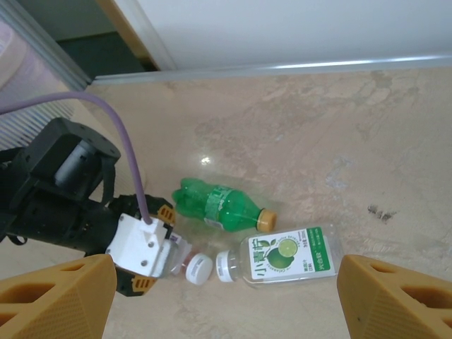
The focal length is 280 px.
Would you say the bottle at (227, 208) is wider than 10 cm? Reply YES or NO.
NO
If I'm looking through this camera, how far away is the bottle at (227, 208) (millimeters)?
I'd estimate 379 mm.
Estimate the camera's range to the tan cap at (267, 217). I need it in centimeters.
36.7 cm.
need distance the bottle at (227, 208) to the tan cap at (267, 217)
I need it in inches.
It's about 2.2 in.
